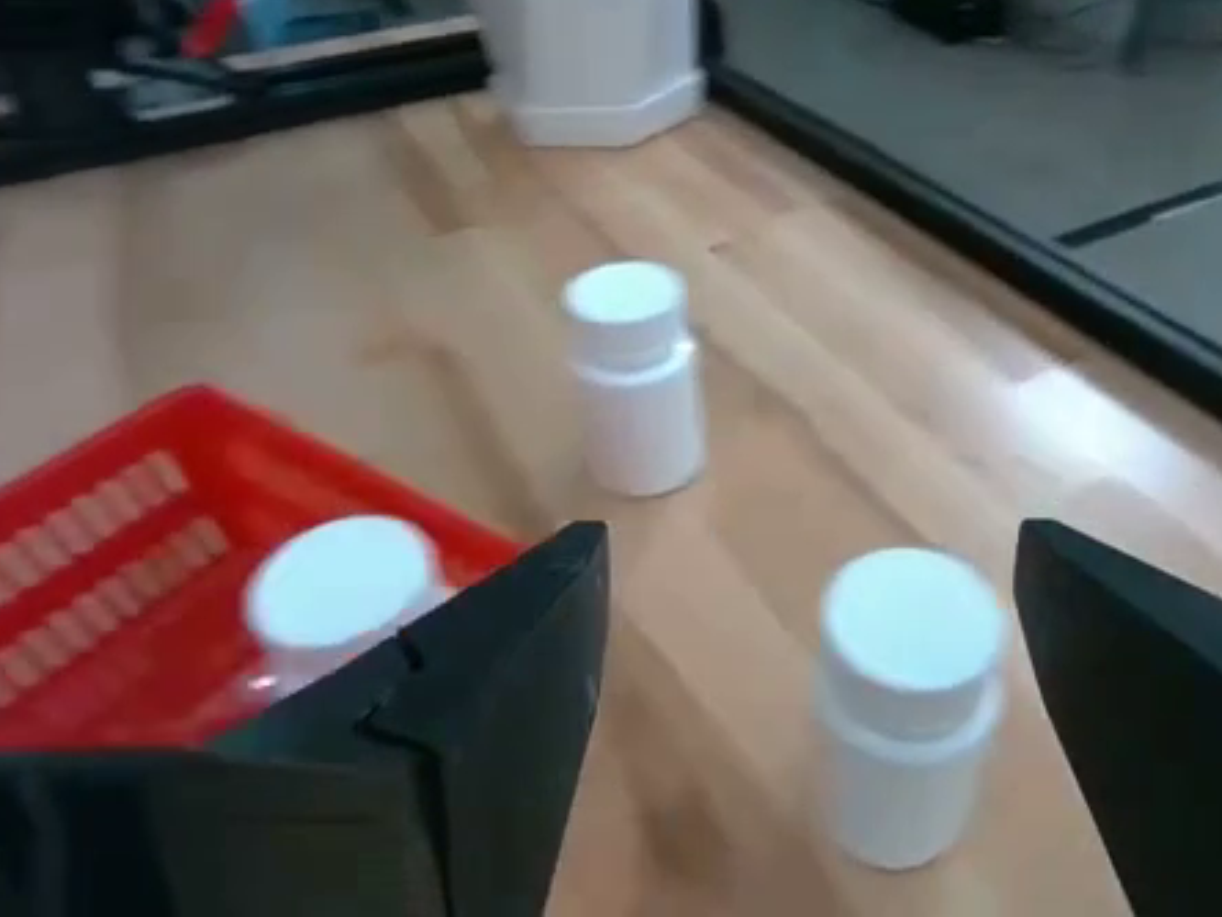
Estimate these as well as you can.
Input: Not the length, the width: how wide is the cap at pixel [909, 604]? Tell me briefly.
Output: About 3.4 centimetres across.
Input: Next, the distance between the red basket at pixel [59, 631] and the cap at pixel [909, 604]. Tell me briefly.
Output: Around 23.4 centimetres, point to point.
Input: How much does the bottle at pixel [634, 353] measure along its longest side? Tell me briefly.
Output: I'd put the bottle at pixel [634, 353] at 7.7 centimetres.
Input: is the bottle at pixel [634, 353] thinner than 2 centimetres across
Output: no
